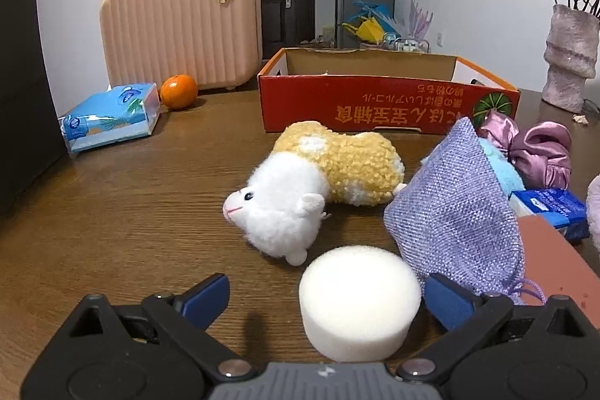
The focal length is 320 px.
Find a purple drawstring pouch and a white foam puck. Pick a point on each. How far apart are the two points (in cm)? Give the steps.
Purple drawstring pouch: pixel (456, 212), depth: about 14.5 cm
White foam puck: pixel (358, 319), depth: about 13.3 cm
Difference across the image: about 6.8 cm
Depth difference = 14.5 - 13.3 = 1.2 cm
Straight-line distance = sqrt(difference across the image^2 + depth difference^2) = sqrt(6.8^2 + 1.2^2) = 6.9 cm
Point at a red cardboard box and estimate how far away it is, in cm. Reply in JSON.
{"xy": [389, 106], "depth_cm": 35.2}
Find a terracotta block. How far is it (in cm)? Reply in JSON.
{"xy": [561, 275], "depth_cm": 14.5}
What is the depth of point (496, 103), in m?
0.345
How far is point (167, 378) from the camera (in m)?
0.051
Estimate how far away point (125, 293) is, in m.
0.174
